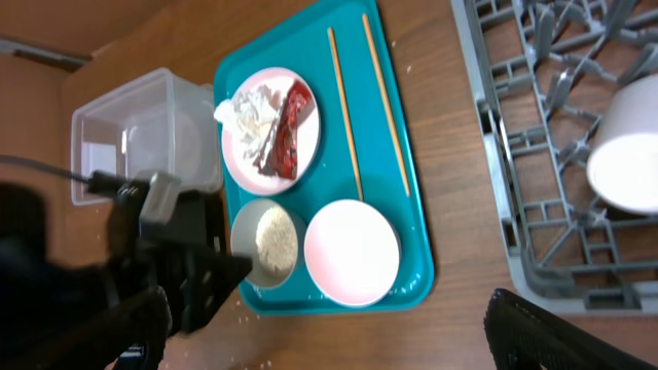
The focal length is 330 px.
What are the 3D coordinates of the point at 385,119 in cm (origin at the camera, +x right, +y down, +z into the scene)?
(7.3, -7.9, 41.1)

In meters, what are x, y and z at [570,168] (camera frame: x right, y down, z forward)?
(0.229, -0.015, 0.310)

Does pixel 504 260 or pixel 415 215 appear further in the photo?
pixel 415 215

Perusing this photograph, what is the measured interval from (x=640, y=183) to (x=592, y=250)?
11.2 cm

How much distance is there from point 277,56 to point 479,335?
455 mm

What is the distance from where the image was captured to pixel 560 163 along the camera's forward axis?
12.08 inches

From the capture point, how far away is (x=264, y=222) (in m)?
0.493

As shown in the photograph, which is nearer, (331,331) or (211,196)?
(331,331)

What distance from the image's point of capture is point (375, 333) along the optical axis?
1.346 ft

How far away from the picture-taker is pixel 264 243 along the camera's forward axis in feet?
1.611

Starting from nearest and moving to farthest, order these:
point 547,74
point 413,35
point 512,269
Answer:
point 512,269 < point 547,74 < point 413,35

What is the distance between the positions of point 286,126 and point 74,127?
467 mm

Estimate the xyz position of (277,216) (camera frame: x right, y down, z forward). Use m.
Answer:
(-0.070, 0.047, 0.481)

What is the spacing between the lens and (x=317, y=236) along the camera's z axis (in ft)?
1.346

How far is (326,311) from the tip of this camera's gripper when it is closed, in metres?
0.362

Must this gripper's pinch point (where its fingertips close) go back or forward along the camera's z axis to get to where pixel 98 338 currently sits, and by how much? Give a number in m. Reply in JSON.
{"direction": "back", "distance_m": 0.028}

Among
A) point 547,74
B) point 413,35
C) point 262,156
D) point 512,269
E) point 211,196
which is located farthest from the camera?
point 211,196

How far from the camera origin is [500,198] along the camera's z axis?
25.5cm

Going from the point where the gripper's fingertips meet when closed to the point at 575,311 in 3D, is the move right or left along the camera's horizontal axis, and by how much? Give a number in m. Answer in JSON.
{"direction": "right", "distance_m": 0.171}

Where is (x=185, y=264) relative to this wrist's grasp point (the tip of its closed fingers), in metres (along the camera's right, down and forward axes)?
(-0.116, 0.032, 0.181)

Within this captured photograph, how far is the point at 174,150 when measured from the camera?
472 millimetres

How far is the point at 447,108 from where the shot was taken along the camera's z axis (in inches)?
14.78

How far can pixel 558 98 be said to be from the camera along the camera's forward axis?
0.278 metres

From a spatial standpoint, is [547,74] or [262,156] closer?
[547,74]

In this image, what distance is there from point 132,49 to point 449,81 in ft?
2.292

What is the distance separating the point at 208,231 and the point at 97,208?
1.460 ft

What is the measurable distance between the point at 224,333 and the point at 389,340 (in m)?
0.290
